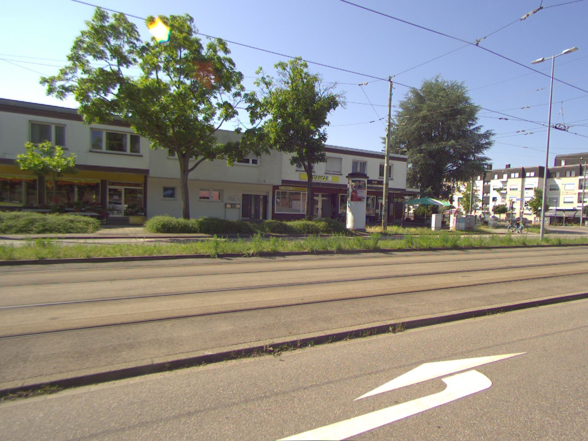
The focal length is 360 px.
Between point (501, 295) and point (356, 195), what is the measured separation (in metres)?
19.1

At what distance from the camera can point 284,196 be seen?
3915 cm

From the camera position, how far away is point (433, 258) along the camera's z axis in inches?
461

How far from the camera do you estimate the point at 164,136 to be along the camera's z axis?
19669 millimetres

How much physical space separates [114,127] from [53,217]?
943cm

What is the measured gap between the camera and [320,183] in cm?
3318

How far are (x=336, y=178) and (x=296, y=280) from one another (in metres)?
25.9

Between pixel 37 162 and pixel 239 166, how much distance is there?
12.6m

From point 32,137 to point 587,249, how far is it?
3167cm

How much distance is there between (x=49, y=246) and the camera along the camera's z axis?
31.6 ft

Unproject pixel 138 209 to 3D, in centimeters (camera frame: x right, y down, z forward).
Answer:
(-1113, -74, 2691)

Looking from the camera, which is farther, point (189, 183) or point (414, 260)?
point (189, 183)

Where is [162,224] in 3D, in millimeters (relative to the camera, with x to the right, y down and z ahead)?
(-6841, 203, 19418)

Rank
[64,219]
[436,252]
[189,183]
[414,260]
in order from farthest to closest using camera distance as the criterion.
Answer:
[189,183], [64,219], [436,252], [414,260]

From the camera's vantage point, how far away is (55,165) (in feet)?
69.8

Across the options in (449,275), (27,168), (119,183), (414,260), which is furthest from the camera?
(119,183)

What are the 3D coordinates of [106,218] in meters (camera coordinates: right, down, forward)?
(-12.47, -0.09, 25.10)

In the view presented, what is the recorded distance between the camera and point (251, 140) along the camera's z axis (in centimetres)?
2037

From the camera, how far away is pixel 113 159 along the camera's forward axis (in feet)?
82.6

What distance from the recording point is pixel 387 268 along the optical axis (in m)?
9.46

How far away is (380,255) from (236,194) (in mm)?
20682

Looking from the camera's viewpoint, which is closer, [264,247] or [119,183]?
[264,247]

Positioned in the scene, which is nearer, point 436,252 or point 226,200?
point 436,252
